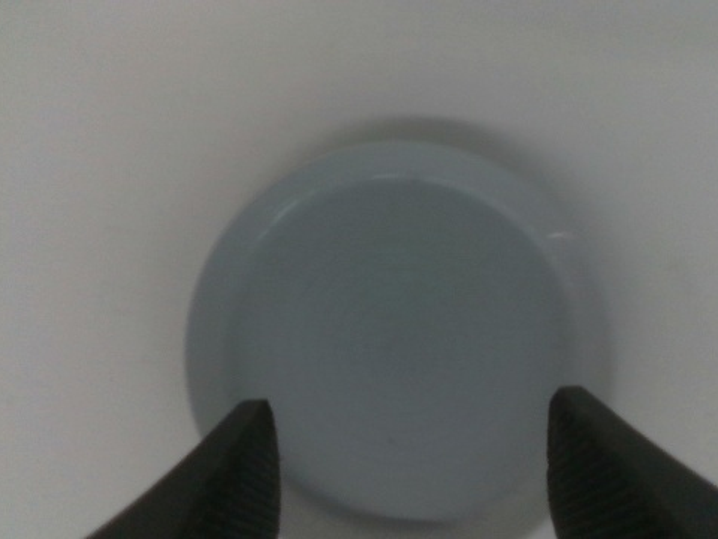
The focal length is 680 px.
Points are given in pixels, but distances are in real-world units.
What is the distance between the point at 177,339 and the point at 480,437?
145mm

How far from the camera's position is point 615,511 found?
8.8 cm

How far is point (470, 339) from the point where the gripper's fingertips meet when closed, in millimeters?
193

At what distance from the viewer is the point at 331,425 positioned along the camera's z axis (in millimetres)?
305

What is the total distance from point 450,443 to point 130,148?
202mm

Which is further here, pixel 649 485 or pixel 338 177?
pixel 338 177

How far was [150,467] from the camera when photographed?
0.304 m

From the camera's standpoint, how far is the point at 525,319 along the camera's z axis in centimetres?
30.8

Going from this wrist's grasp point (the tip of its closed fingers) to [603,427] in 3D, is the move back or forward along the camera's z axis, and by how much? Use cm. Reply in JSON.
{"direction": "back", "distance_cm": 2.2}

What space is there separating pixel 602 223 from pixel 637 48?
3.55 inches

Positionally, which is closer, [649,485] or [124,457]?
[649,485]

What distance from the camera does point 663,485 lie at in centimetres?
8.1

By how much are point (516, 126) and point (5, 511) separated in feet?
0.940

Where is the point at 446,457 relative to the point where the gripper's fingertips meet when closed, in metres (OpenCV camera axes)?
(0.028, 0.053, 0.183)

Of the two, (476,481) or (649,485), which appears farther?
(476,481)

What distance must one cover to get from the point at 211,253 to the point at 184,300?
25mm

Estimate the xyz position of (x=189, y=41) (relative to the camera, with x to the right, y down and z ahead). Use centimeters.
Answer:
(-8.2, -11.1, 33.5)

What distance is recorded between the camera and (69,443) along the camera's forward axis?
0.308 m

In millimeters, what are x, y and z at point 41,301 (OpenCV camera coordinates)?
(-144, 15, 319)

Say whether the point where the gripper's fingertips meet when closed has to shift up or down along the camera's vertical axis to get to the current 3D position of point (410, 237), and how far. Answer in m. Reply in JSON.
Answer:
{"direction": "up", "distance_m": 0.046}

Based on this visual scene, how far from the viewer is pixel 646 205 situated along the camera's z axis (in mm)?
312

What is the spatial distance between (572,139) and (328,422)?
17.4 cm

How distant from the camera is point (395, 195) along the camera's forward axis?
316mm

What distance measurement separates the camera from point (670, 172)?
31.4 centimetres

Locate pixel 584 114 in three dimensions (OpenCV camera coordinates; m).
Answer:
(0.108, -0.074, 0.320)
